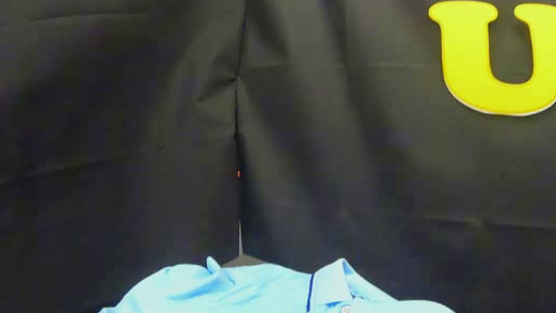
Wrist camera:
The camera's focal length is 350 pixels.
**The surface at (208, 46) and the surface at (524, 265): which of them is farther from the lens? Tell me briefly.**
The surface at (208, 46), by depth.

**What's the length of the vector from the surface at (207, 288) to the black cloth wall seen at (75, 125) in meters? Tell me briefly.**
Somewhere around 0.506 m.

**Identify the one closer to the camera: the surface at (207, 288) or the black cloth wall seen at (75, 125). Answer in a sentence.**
The nearer one is the surface at (207, 288).

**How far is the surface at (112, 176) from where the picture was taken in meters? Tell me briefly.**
0.674 m, roughly.

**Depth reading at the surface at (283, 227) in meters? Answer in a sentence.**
Its depth is about 0.862 m.

